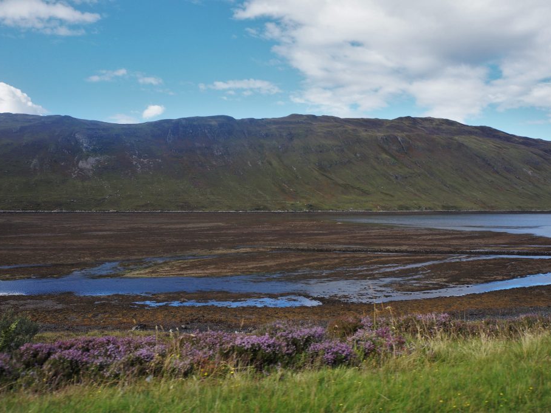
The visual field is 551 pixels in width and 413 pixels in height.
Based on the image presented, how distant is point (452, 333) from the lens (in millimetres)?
11791

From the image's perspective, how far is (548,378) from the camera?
6.32 m

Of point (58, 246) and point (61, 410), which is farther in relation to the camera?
point (58, 246)

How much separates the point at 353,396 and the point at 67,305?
81.5 feet

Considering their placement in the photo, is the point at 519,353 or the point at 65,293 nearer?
the point at 519,353

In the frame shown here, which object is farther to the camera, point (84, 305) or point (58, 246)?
point (58, 246)

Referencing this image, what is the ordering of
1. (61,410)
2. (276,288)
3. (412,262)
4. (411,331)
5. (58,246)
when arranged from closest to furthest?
(61,410) → (411,331) → (276,288) → (412,262) → (58,246)

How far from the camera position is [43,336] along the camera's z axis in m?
16.6

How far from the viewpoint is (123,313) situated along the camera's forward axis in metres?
23.5

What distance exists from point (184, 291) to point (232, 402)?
2501 centimetres

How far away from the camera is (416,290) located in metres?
30.7

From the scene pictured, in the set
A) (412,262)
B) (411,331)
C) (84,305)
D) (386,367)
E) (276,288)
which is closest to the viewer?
(386,367)

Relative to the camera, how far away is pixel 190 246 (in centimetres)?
5207

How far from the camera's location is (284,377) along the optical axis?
7.24 meters

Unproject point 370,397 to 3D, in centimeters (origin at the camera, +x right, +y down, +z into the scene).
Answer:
(142, 285, 580)

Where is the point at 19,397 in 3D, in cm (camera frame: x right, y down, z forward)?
(-410, 305, 622)

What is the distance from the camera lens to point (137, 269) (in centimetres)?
3763

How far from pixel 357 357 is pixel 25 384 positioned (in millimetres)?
6810

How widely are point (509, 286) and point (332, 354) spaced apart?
30083 mm

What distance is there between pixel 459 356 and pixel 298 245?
45185 millimetres

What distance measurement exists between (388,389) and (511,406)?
65.2 inches

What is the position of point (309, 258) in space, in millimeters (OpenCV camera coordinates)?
(3848, 5897, 44026)

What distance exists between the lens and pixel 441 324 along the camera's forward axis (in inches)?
554
